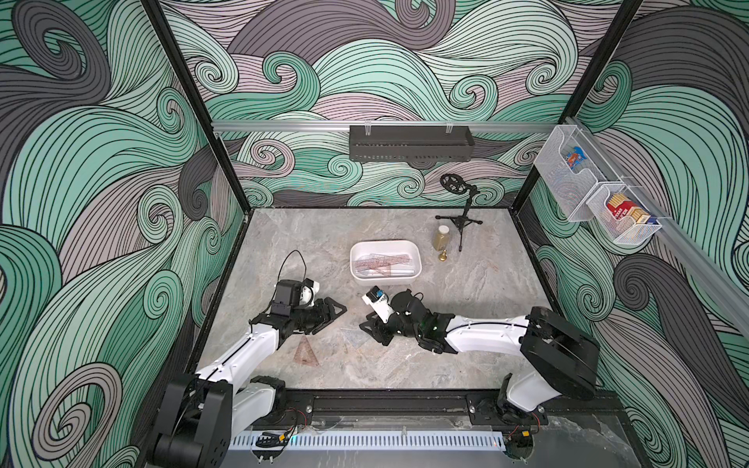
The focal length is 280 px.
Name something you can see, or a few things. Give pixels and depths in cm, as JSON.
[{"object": "white plastic storage box", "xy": [380, 262], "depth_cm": 103.9}, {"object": "red straight ruler", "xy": [374, 261], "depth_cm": 104.6}, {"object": "pink tall triangle ruler", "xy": [384, 270], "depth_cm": 102.6}, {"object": "spice jar with white lid", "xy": [441, 236], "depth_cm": 103.2}, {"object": "black tripod microphone stand", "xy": [456, 184], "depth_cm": 98.5}, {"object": "black front base rail", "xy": [284, 403], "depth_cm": 68.1}]
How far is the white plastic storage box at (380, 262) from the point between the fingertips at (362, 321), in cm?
26.7
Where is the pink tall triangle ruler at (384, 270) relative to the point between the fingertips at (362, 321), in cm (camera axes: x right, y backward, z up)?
7.5, -20.1, 11.9
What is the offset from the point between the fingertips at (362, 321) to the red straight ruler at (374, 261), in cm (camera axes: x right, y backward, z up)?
3.7, -22.1, 15.2
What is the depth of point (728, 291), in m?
0.515
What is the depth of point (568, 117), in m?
0.922
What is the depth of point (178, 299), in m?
0.834
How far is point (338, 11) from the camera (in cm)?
74.2
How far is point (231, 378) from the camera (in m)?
0.451
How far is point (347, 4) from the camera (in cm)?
73.1
